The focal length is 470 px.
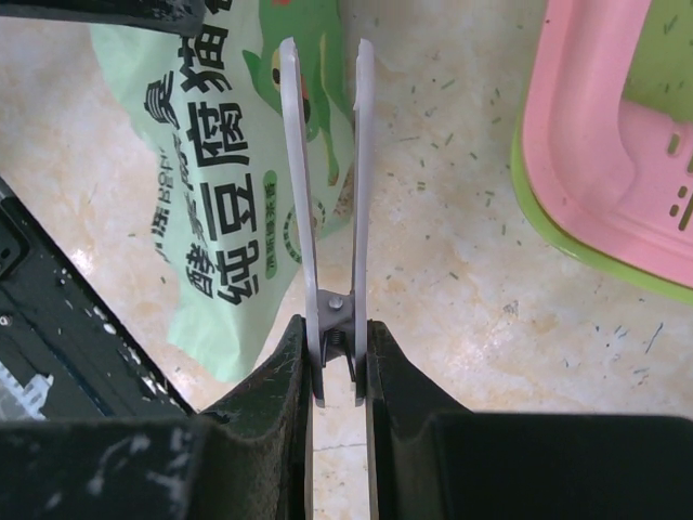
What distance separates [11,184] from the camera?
41.5 cm

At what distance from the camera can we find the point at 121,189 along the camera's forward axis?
0.394 metres

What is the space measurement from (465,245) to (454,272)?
0.071 ft

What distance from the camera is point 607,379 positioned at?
337 mm

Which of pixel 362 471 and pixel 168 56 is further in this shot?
pixel 362 471

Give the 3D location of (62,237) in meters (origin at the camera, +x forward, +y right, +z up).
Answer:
(0.412, -0.247, 0.019)

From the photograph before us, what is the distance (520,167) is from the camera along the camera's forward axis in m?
0.251

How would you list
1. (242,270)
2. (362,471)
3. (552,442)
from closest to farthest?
1. (552,442)
2. (242,270)
3. (362,471)

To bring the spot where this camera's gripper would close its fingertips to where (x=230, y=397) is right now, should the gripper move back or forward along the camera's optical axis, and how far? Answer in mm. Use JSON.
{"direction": "back", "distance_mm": 62}

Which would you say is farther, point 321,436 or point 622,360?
point 321,436

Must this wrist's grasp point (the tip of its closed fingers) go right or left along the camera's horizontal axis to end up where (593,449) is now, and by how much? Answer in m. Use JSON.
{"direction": "right", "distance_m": 0.017}

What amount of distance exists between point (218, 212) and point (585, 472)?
0.189m

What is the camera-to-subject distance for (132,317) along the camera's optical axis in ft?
1.345

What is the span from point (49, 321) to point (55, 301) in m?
0.020

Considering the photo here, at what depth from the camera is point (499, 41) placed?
1.047 feet

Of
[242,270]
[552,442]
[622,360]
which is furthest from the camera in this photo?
[622,360]

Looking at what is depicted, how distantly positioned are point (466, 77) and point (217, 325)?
0.783 feet

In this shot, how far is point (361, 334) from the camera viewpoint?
125 mm

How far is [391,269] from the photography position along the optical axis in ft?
1.174

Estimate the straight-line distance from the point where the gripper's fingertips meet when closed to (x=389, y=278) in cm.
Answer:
21.3

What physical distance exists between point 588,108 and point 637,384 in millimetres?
224

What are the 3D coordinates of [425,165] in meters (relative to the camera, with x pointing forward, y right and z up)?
(0.342, 0.057, 0.069)

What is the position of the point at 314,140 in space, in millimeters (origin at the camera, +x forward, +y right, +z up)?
(277, -19, 70)

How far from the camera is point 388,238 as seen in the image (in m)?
0.355

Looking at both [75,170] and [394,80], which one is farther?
[75,170]

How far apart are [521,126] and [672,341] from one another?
20.9 cm

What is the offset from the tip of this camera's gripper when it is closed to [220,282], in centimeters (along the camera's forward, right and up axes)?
(6.2, -5.7, 1.2)
